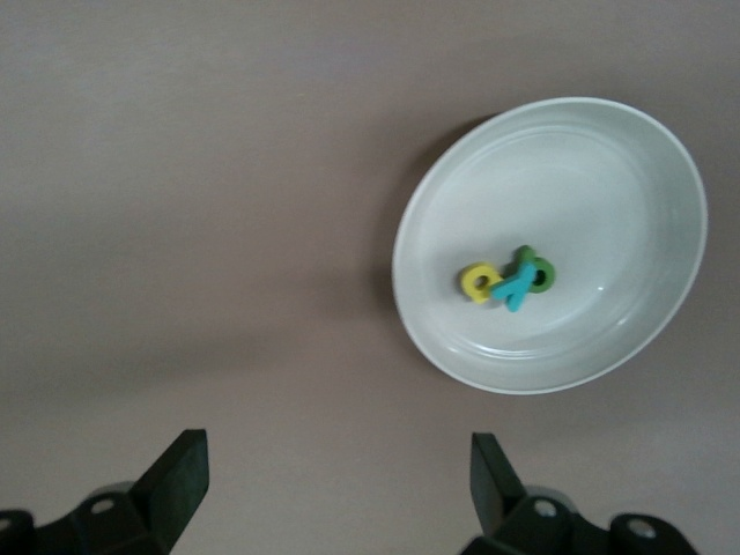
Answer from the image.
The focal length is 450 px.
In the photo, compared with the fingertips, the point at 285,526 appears lower.
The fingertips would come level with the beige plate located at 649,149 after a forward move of 11.4cm.
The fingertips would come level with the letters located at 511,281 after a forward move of 13.2cm.
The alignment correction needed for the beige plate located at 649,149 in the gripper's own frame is 17.7cm right and 12.5cm up.
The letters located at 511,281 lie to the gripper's right.
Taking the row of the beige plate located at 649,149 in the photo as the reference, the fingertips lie below it.
